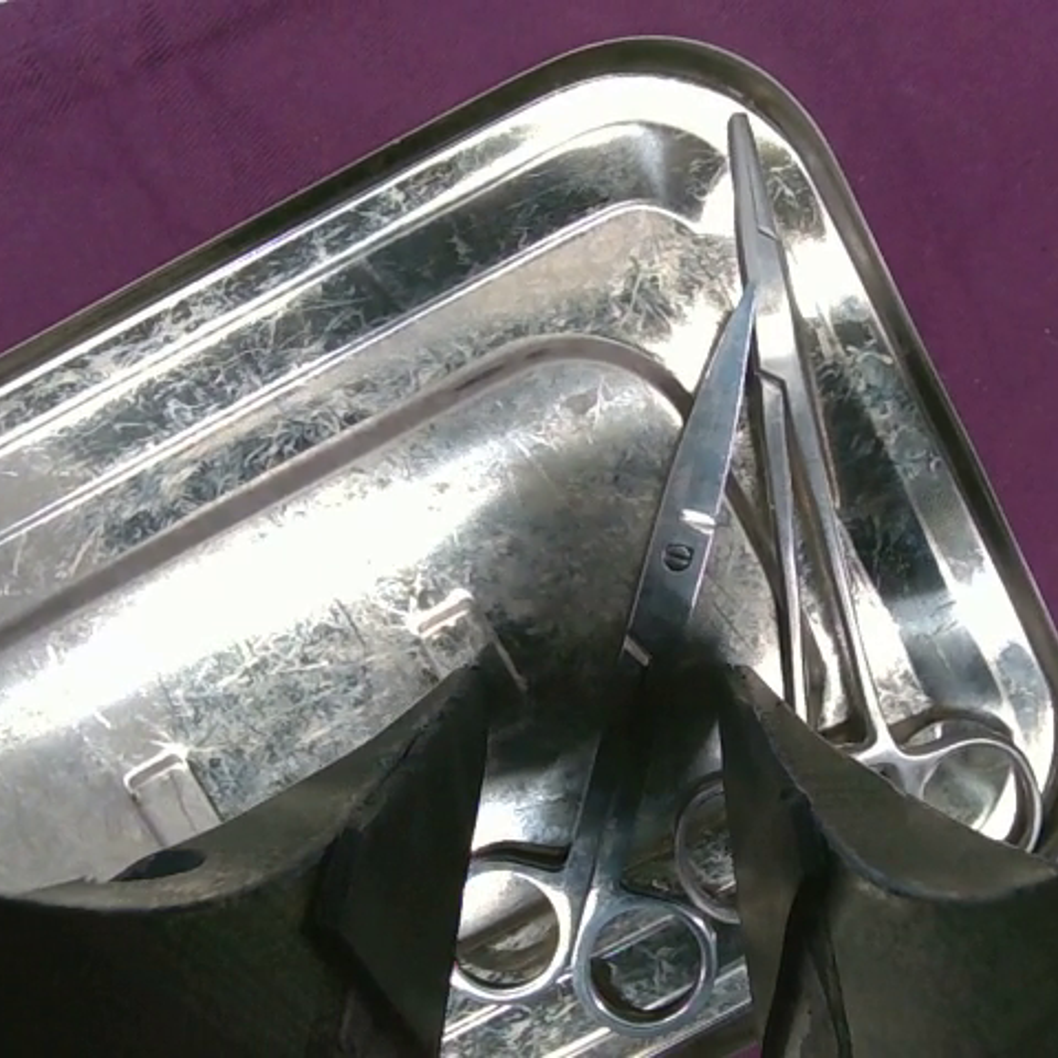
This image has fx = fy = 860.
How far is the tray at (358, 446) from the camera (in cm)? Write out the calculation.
Actual span ≈ 12.7 cm
Edge pixels: (489, 96), (514, 838)
Span in pixels = √((514 - 489)² + (838 - 96)²) = 742 px
Distance = focal length · actual span / span in pixels = 860 · 12.7 / 742 = 14.7 cm
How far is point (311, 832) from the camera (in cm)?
8.0
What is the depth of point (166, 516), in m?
0.14
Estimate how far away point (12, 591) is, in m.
0.14
